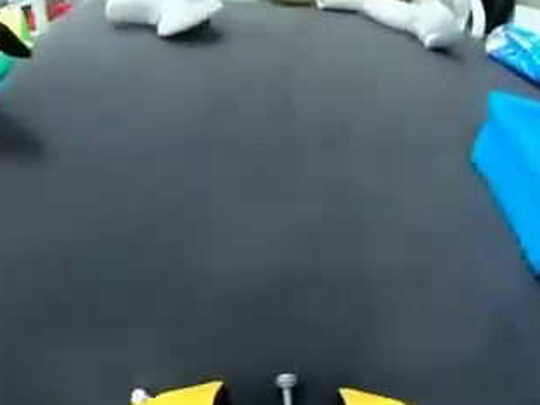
Check whether the spot at x=392, y=4 lies at a greater depth than the spot at x=276, y=364. Format: JSON
Answer:
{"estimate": true}
Are the camera and the spot at x=101, y=329 separated by more than 20cm? Format: JSON
Answer:
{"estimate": false}
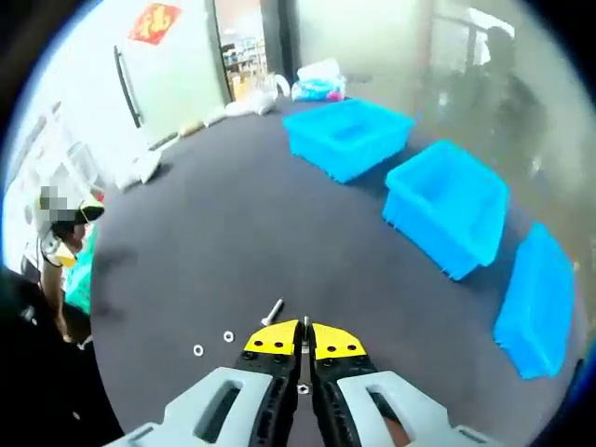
Check whether the spot at x=287, y=359 lies at a greater depth than the spot at x=161, y=267. Format: JSON
Answer:
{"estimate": false}
Are the camera and the spot at x=390, y=179 separated by more than 8cm? Format: JSON
Answer:
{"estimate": true}
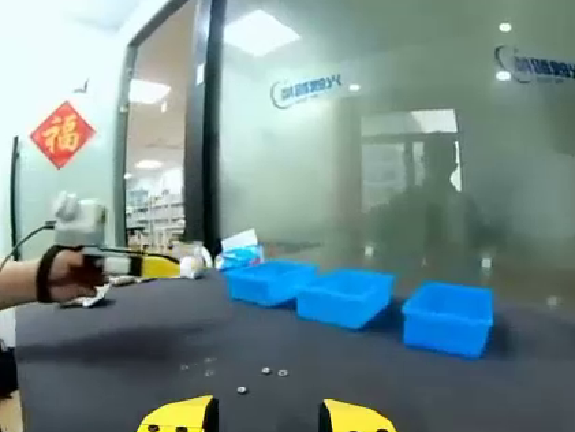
Check whether the spot at x=277, y=45 lies at a greater depth than the spot at x=435, y=125. Format: JSON
Answer:
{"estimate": true}
Are the camera and the spot at x=111, y=107 separated by more than 270cm? Format: JSON
Answer:
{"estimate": false}
